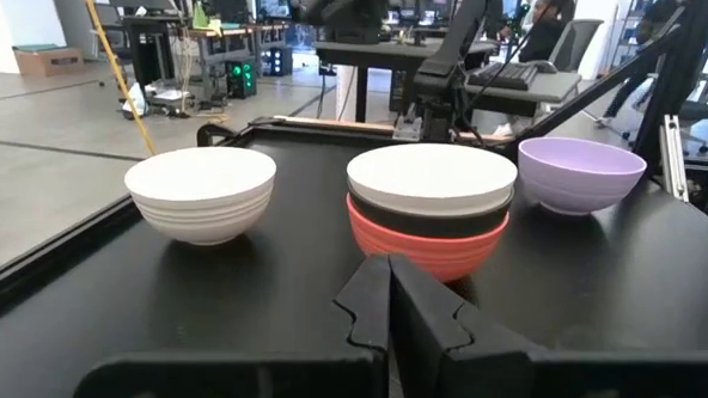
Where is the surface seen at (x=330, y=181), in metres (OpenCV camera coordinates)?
(-0.036, -0.027, 0.595)

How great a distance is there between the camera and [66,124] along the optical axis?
3.75 metres

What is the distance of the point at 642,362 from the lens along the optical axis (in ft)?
0.11

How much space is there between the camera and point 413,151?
16.10 inches

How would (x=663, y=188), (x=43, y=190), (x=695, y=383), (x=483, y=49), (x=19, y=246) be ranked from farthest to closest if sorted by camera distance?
1. (x=43, y=190)
2. (x=19, y=246)
3. (x=483, y=49)
4. (x=663, y=188)
5. (x=695, y=383)

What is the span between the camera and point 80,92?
4.97 metres

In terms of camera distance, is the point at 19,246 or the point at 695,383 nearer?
the point at 695,383

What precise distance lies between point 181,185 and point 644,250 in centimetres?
54.8

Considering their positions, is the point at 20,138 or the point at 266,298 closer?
the point at 266,298

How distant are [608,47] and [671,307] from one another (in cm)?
482.2

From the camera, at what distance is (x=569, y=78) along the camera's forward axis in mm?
1315

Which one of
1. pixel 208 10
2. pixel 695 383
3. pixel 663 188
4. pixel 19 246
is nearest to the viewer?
pixel 695 383

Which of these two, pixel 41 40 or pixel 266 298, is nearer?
pixel 266 298

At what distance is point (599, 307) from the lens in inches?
13.95

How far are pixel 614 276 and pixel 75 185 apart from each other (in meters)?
3.05

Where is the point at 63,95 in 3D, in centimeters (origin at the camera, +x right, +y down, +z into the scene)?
(-363.6, -130.3, 480.4)

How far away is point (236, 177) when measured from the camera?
0.47 metres

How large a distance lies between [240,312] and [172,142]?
139.29 inches

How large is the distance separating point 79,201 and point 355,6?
2.60 metres

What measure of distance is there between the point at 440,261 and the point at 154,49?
5.01 meters

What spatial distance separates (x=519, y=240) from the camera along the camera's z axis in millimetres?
458

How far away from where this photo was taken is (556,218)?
1.700 feet

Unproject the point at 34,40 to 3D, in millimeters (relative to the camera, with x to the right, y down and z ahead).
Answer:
(-4353, -2163, 5229)
